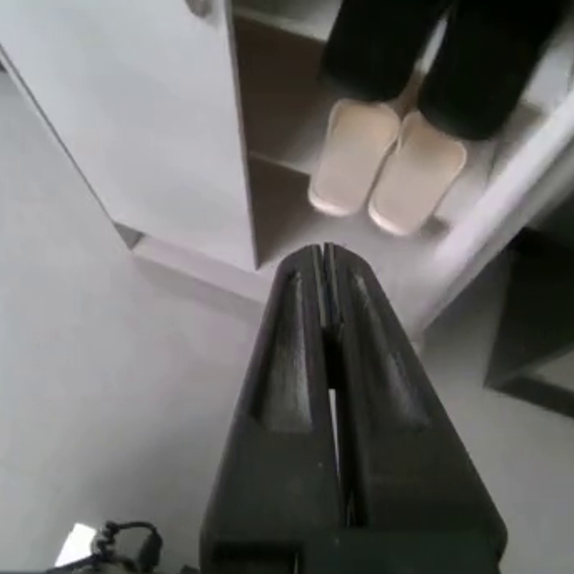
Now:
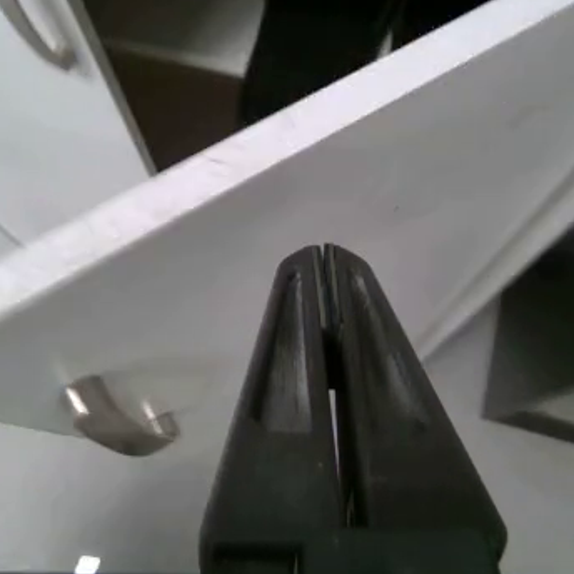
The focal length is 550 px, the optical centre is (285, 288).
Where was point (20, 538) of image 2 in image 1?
[57, 456]
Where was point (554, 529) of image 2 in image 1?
[542, 492]
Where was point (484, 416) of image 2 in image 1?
[486, 385]
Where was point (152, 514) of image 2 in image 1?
[178, 446]
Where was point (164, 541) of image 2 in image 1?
[186, 471]
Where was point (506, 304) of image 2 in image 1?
[516, 285]
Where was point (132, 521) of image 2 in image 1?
[159, 450]
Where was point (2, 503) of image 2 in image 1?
[43, 423]
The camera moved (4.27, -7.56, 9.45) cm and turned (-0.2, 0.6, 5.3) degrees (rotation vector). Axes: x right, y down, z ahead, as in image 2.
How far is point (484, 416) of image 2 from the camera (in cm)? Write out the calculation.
In image 1: (486, 385)
Lens distortion: small
Without the rotation = (486, 385) rotated by (0.2, -0.6, -5.3) degrees = (487, 364)
Disparity in y = 364 - 416 = -52 px
Pixels from centre = 364 - 288 = 76 px
Depth = (focal length * move down - pixels from centre * move ahead) / disparity = (550 * (-7.56) - 76 * 9.45) / (-52) = (-4158 - 718.2) / (-52) = -4876.2 / (-52) = 93.8 cm
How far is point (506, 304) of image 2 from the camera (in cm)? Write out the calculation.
In image 1: (516, 285)
Lens distortion: small
Without the rotation = (516, 285) rotated by (0.2, -0.6, -5.3) degrees = (508, 262)
Disparity in y = 262 - 304 = -42 px
Pixels from centre = 262 - 288 = -26 px
Depth = (focal length * move down - pixels from centre * move ahead) / disparity = (550 * (-7.56) - (-26) * 9.45) / (-42) = (-4158 - (-245.7)) / (-42) = -3912.3 / (-42) = 93.2 cm
